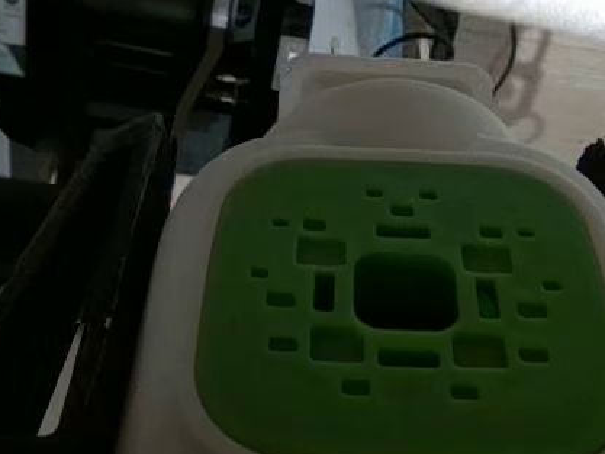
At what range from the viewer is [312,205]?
9.8 centimetres

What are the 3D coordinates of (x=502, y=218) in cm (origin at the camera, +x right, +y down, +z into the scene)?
(2.1, -0.1, 9.8)

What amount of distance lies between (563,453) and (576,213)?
0.029 meters

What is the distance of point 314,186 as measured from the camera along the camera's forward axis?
10.0 centimetres

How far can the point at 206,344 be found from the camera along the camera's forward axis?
0.282 feet

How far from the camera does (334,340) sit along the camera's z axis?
0.088 m

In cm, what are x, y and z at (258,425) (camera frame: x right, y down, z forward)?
(-0.4, 1.7, 8.0)

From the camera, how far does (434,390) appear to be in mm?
83

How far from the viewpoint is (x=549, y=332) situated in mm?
87

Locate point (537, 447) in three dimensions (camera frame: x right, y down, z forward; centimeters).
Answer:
(2.0, 1.9, 8.0)

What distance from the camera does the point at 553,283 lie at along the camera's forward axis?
0.301ft

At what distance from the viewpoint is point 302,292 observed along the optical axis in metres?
0.090

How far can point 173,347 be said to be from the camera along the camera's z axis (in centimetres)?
8.6
